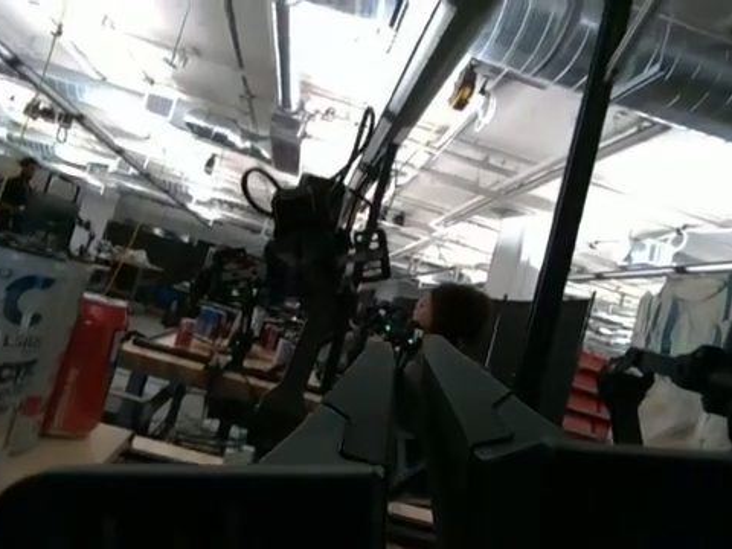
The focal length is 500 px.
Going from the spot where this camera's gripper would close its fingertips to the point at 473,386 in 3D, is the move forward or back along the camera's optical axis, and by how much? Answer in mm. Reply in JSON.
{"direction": "back", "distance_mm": 30}

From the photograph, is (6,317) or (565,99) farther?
(565,99)

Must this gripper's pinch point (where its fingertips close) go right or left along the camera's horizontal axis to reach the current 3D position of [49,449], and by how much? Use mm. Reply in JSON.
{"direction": "left", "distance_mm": 265}

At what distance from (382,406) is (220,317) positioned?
2251 millimetres

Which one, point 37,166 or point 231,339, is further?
point 37,166

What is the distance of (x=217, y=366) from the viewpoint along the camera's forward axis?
1758mm

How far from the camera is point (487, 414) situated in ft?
0.229

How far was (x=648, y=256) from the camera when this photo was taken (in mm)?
4831

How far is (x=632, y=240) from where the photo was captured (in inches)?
196.68

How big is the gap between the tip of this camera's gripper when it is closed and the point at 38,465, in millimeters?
378

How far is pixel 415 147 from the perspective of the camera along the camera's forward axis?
485.5 cm

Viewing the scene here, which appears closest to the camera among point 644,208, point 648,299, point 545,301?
point 545,301

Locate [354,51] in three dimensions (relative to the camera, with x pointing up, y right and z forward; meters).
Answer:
(1.545, -0.082, 3.421)

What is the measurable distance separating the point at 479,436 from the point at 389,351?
1.41 inches

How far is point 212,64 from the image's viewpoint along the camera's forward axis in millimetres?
4444

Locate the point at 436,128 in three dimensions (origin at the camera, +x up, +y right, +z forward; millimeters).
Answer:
(1320, 639, 4519)

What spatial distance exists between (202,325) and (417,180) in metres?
3.793

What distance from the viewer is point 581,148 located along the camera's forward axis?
0.824 m

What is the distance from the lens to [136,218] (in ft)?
18.160

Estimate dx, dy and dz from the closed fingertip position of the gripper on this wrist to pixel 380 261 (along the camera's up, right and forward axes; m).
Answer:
(0.034, 0.009, 0.437)

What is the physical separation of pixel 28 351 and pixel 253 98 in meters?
4.982

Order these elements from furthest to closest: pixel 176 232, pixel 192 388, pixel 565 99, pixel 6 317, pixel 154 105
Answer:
pixel 176 232 → pixel 154 105 → pixel 565 99 → pixel 192 388 → pixel 6 317

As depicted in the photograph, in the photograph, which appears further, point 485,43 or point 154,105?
point 154,105

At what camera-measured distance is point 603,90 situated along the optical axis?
2.713 ft

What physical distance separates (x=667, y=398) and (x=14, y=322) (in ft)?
9.155

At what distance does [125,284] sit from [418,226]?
134.54 inches

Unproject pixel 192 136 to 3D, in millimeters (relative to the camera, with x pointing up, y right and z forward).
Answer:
(1542, -1939, 5459)
